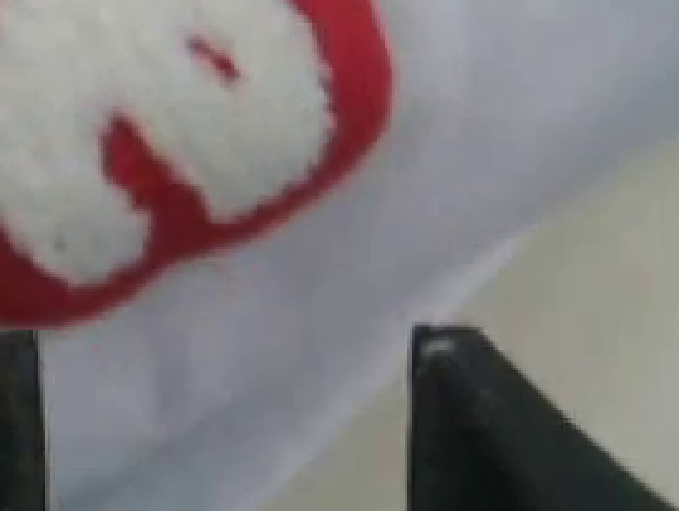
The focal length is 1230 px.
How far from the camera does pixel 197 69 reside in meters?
0.144

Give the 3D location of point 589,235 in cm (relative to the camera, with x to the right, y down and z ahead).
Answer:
(4.6, -0.4, 24.0)

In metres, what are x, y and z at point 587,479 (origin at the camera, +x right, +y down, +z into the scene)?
(0.017, 0.015, 0.092)

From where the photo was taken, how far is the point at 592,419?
0.814ft

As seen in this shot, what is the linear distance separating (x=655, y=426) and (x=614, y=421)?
0.034 ft

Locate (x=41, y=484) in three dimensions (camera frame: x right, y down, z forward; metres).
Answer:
(-0.028, 0.021, 0.116)

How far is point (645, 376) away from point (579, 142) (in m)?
0.065

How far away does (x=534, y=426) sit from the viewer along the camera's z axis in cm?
9.9

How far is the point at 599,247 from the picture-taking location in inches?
9.53

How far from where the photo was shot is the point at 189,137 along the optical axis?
0.146m

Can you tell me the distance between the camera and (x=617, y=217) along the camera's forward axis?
9.56 inches

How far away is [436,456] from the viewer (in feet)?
0.364

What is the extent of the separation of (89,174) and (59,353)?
0.085ft

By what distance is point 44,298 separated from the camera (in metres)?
0.144

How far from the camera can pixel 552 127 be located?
198 mm
